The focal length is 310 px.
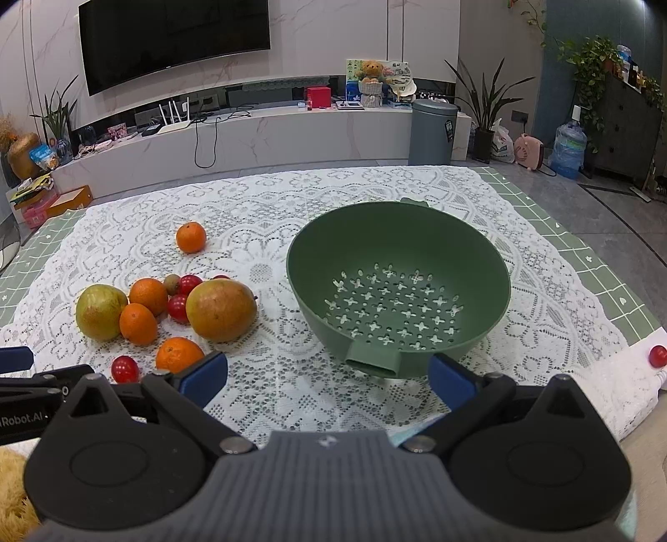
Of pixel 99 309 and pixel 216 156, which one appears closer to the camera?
pixel 99 309

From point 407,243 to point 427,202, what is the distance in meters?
0.202

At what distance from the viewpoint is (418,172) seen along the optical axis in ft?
1.965

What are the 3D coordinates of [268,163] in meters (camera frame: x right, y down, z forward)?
(-0.344, -0.678, 1.689)

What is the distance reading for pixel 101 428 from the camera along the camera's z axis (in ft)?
0.168

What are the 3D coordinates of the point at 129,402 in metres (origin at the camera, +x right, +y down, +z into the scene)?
(-0.061, 0.038, 0.076)

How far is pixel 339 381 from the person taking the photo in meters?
0.263

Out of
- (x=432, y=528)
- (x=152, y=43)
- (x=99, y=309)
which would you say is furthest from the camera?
(x=152, y=43)

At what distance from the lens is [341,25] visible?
138.7 centimetres

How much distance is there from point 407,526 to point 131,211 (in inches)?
26.29

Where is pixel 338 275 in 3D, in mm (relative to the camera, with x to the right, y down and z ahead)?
(11, -6, 348)

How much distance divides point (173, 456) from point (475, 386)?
0.090 meters

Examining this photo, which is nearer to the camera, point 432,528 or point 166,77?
point 432,528

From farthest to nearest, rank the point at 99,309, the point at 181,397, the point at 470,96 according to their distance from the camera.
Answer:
the point at 470,96, the point at 99,309, the point at 181,397

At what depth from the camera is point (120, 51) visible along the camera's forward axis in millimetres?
1172

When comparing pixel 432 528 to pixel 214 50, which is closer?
pixel 432 528

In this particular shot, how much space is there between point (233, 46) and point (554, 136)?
2.476m

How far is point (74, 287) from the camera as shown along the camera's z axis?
1.189 feet

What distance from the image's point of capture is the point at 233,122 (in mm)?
1506

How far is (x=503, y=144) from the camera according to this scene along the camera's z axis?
174.0 centimetres

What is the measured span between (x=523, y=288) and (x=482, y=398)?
0.334 metres

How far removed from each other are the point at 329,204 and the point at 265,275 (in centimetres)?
19.2

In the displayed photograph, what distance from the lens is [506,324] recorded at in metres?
0.299
